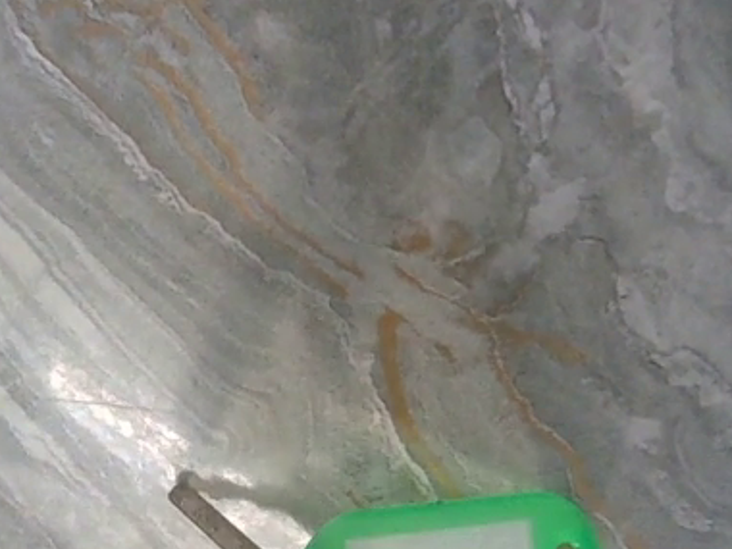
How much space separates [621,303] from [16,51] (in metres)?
0.091

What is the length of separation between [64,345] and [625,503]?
89 mm

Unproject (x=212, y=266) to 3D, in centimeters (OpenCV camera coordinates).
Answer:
(-2.2, -0.1, 10.8)

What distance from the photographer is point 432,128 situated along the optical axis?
0.104m

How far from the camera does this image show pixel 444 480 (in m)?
0.115

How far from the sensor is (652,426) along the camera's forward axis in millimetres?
114

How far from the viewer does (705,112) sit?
0.104 metres

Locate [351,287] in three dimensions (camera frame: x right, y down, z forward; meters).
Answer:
(-0.002, 0.002, 0.109)

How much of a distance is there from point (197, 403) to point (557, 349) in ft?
0.177

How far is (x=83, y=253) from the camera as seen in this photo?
0.107 m

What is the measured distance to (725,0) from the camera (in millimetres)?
101

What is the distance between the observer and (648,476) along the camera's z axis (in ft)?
0.378

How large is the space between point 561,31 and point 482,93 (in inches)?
0.49

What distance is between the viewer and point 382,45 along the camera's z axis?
0.102 m

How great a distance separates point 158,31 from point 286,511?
0.240ft

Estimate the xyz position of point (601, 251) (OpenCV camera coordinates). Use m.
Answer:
(0.033, -0.003, 0.108)

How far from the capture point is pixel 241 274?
108 millimetres
